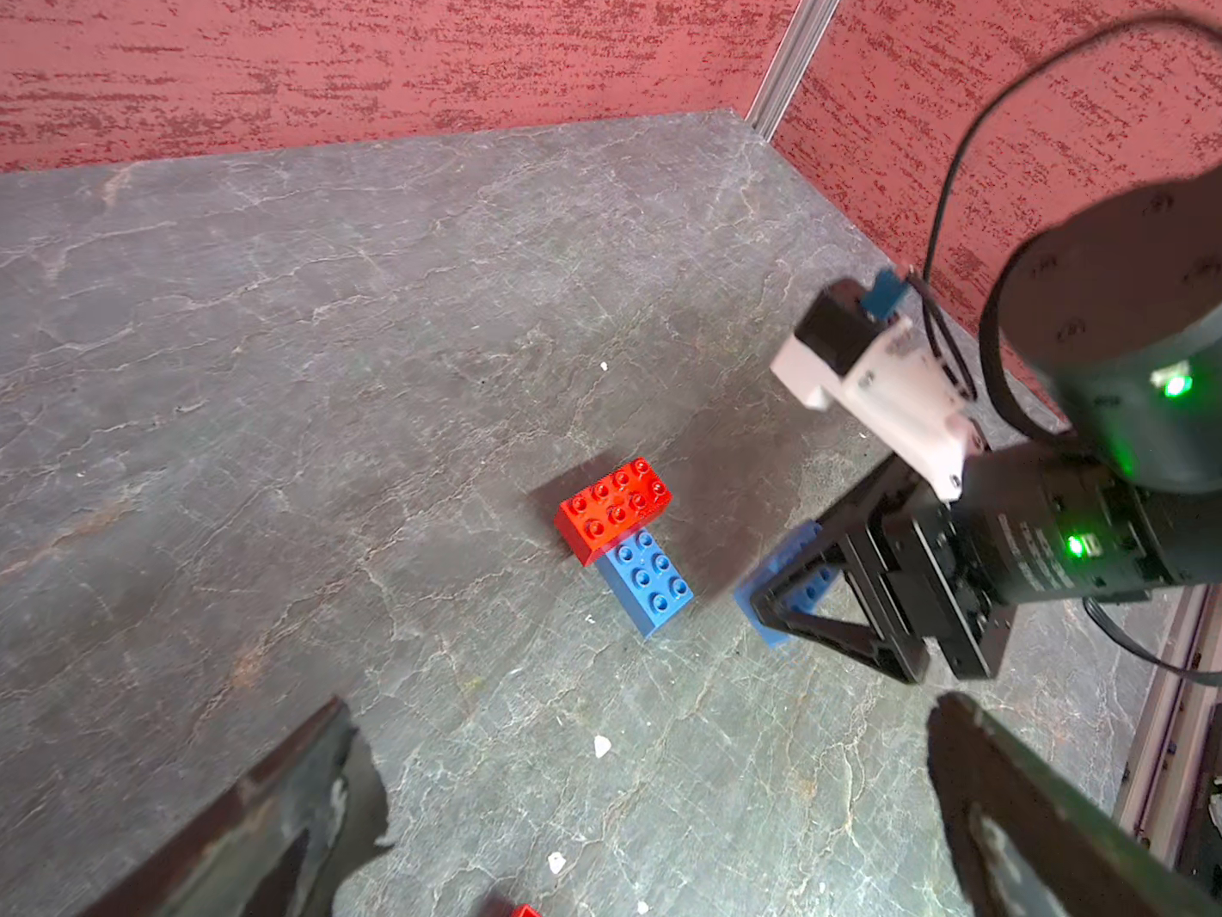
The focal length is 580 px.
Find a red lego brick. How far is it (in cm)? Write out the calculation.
Position in the image: (620, 503)
Opposite edges: (567, 540), (657, 476)
Size in the image = √((657 - 567)² + (540 - 476)²) = 110 px
Real size ≈ 6.5 cm
Distance from the camera = focal length × real size / size in the image = 580 × 6.5 / 110 = 34.3 cm
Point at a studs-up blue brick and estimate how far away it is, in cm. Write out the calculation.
Position in the image: (643, 579)
Opposite edges: (619, 599), (671, 563)
Size in the image = √((671 - 619)² + (599 - 563)²) = 63 px
Real size ≈ 3.5 cm
Distance from the camera = focal length × real size / size in the image = 580 × 3.5 / 63 = 32.2 cm
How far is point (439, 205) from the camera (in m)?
0.482
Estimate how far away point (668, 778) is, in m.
0.294
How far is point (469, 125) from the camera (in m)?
0.559
